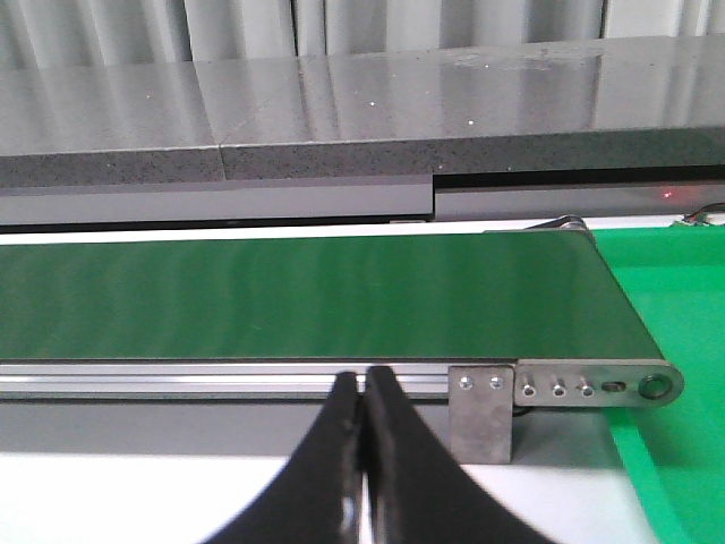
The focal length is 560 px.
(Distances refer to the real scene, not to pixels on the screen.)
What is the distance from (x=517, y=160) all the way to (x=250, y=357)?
1.213ft

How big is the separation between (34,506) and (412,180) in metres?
0.428

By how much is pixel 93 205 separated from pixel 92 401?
1.110 feet

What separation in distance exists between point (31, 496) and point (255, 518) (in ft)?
1.068

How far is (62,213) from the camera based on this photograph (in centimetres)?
64.8

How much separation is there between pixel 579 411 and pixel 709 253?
0.248 m

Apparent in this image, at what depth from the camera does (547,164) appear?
0.561m

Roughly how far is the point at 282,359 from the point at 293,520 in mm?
242

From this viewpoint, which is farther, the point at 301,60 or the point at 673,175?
the point at 301,60

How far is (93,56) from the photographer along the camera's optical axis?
1.214 m

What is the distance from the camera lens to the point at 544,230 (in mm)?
417

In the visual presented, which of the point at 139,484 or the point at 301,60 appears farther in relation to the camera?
the point at 301,60

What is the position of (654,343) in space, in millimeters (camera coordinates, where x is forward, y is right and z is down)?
(292, 153, 44)

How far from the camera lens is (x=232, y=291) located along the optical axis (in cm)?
36.9

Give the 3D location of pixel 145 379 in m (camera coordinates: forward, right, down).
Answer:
(0.313, -0.119, 0.067)

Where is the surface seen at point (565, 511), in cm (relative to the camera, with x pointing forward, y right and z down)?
(29.0, 10.7, 13.0)

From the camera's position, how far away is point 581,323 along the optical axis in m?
0.313

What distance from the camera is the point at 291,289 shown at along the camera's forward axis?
14.47 inches

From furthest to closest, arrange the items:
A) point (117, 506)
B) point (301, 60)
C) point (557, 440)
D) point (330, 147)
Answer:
point (301, 60), point (330, 147), point (557, 440), point (117, 506)

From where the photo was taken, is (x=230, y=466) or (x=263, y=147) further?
(x=263, y=147)

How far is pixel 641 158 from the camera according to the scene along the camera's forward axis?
0.550 m

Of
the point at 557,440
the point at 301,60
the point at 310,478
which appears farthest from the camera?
the point at 301,60

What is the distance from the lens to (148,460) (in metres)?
0.339
